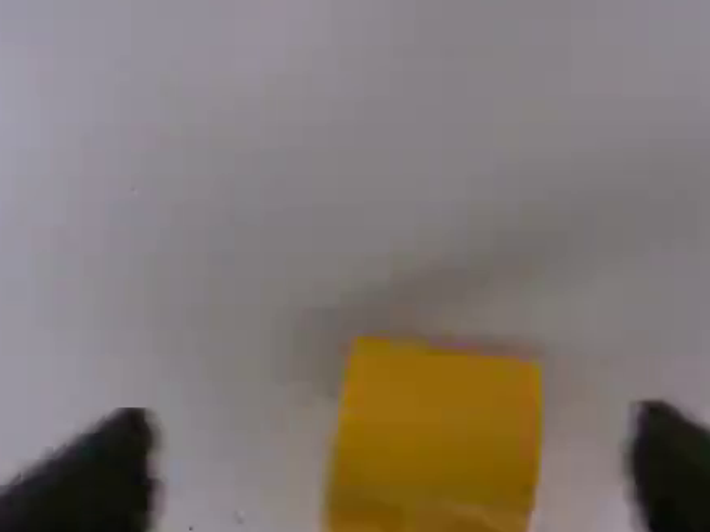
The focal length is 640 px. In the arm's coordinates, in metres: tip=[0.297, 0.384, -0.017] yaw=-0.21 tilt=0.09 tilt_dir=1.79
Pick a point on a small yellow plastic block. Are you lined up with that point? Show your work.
Small yellow plastic block: at (432, 435)
Going straight down, the gripper lands at: (396, 440)
Error right in the picture ≈ 0.006 m
Error up in the picture ≈ 0.002 m
Picture right, in the arm's axes = (cos(yaw), sin(yaw)) = (cos(-0.21), sin(-0.21)) = (0.978, -0.208)
Picture up, in the arm's axes = (-sin(yaw), cos(yaw)) = (0.208, 0.978)
Move = error right × picture right + error up × picture up = 0.006 × (0.978, -0.208) + 0.002 × (0.208, 0.978) = (0.006, 0.001) m
Target = tip + move = (0.297, 0.384) + (0.006, 0.001) = (0.303, 0.385) m
Distance to move = √(0.006² + 0.001²) = 0.006 m
Lined up (within 0.02 m)? 0.006 < 0.02, so yes
